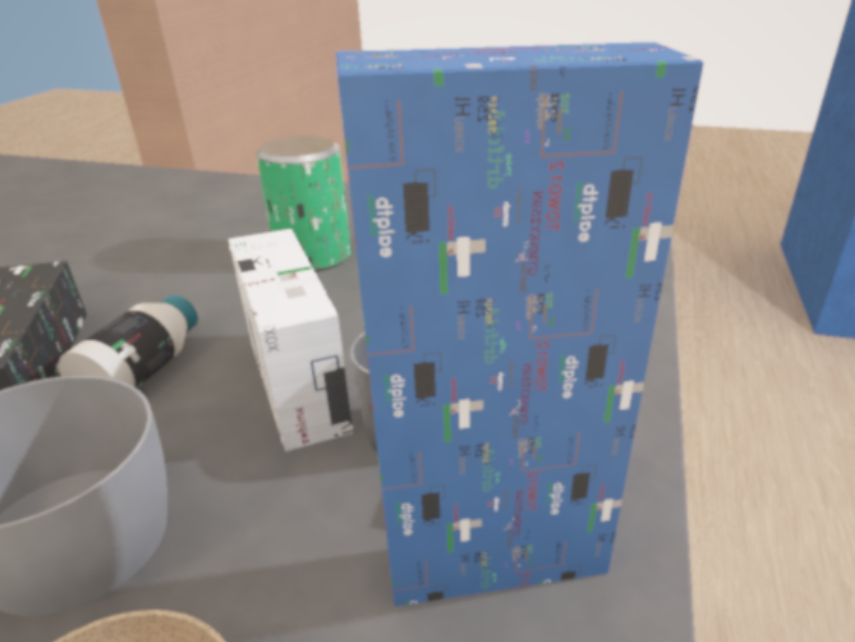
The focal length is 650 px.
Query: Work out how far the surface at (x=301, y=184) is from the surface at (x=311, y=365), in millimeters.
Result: 248 millimetres
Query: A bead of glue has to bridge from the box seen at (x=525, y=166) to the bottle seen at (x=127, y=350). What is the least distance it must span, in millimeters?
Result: 223 millimetres
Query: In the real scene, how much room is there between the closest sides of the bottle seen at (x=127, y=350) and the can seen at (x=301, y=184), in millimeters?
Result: 127 millimetres
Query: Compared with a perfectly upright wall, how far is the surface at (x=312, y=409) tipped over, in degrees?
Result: 0°
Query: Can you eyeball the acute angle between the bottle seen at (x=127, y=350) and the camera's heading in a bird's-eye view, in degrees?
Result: 21°
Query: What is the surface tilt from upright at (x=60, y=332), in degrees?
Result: 0°
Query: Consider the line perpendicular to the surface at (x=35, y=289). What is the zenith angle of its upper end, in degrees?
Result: 0°
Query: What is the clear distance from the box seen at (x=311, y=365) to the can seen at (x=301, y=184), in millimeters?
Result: 110 millimetres
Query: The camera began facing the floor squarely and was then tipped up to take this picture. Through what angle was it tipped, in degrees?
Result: 59°
